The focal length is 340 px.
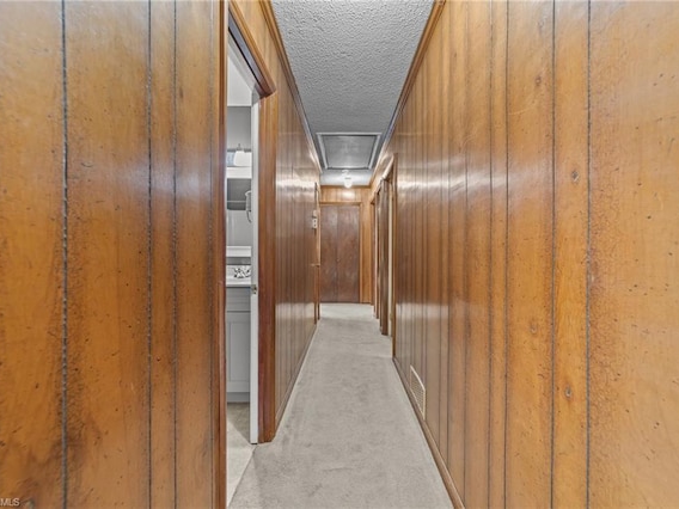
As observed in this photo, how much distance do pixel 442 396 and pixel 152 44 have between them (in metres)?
1.78

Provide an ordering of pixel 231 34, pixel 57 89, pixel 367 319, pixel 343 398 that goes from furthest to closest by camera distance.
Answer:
1. pixel 367 319
2. pixel 343 398
3. pixel 231 34
4. pixel 57 89

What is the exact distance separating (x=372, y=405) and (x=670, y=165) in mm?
2302

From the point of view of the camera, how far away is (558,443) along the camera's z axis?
2.61ft

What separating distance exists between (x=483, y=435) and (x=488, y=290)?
20.5 inches

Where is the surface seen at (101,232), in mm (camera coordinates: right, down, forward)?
(-456, -42, 675)

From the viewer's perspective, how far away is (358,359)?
139 inches

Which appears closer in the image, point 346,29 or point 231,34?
point 231,34

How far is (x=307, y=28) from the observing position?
6.65 ft

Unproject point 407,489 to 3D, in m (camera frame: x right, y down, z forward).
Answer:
(0.32, 1.11, 1.61)

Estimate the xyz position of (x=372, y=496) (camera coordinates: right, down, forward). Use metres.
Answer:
(0.15, 1.11, 1.56)

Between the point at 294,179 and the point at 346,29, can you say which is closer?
the point at 346,29

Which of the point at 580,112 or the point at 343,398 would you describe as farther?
the point at 343,398

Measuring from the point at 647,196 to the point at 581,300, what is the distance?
0.25 m

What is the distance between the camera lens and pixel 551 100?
0.82 meters

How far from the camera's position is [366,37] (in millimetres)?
2097

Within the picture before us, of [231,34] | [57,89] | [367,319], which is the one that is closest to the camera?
[57,89]

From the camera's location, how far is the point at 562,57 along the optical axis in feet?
2.57

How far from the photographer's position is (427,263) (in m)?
2.08

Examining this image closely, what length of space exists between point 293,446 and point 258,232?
1229mm

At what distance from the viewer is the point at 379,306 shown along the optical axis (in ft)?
17.0

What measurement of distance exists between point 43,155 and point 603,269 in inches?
40.1

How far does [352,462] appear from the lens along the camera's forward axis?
1.80 m
